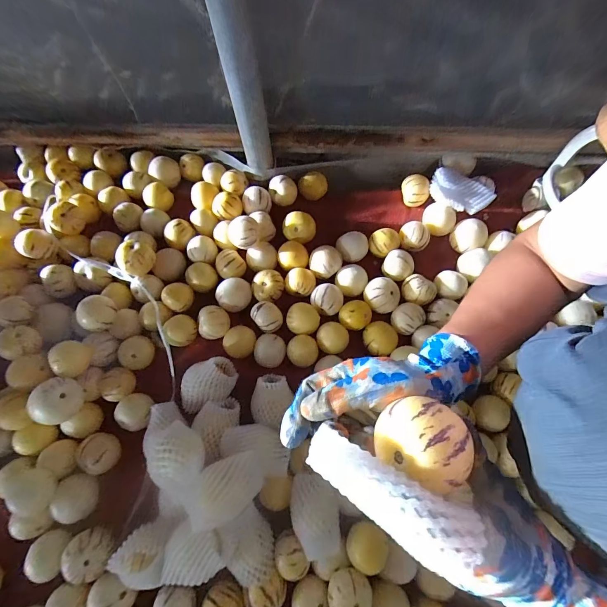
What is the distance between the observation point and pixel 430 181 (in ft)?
2.012

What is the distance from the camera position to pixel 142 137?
23.41 inches

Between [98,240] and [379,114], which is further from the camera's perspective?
[379,114]

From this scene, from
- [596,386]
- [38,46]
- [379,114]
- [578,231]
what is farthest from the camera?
[379,114]

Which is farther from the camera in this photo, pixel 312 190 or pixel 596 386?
pixel 312 190

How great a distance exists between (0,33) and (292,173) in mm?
523

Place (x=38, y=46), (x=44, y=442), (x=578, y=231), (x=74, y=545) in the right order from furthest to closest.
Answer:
(x=38, y=46) → (x=44, y=442) → (x=74, y=545) → (x=578, y=231)

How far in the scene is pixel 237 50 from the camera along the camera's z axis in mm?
407

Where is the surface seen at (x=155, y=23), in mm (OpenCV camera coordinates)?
(-211, -399, 462)

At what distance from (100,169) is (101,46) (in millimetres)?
200

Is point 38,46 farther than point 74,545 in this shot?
Yes

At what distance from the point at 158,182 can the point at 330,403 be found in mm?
556

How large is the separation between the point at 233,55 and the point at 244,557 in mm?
632

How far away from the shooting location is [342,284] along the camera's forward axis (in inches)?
21.64

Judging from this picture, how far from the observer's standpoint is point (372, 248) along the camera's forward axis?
0.586 metres

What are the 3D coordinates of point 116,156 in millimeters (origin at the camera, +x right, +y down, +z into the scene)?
(-367, -289, 636)

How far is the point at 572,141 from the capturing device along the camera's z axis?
1.807 ft

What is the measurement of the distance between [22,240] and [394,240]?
615 millimetres

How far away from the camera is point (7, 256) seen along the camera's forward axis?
1.803ft

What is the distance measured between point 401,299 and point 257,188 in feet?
1.072

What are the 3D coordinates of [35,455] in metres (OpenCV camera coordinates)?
(-0.395, 0.224, 0.478)

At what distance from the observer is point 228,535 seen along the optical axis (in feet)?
1.339

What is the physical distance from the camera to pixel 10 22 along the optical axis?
0.515 metres
